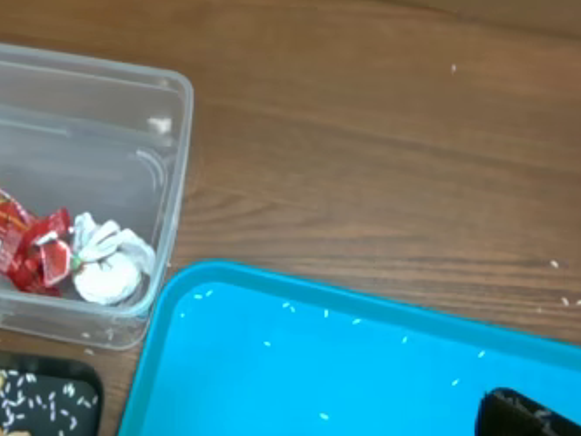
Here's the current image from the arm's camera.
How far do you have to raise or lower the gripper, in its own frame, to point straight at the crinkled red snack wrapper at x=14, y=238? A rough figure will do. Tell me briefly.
You'd move 138 millimeters down.
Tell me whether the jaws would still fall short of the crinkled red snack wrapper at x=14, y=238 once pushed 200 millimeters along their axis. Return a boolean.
True
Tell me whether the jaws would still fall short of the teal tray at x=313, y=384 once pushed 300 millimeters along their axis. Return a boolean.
False
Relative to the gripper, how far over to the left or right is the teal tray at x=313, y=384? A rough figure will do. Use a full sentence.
Laterally, the teal tray at x=313, y=384 lies away from the gripper tips by 81 millimeters right.
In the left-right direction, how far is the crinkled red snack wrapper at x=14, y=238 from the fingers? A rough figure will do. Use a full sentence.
The TCP must translate sideways to align with the crinkled red snack wrapper at x=14, y=238, by 148 millimeters left.
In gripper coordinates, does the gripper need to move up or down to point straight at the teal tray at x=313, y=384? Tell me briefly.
You'd move down.
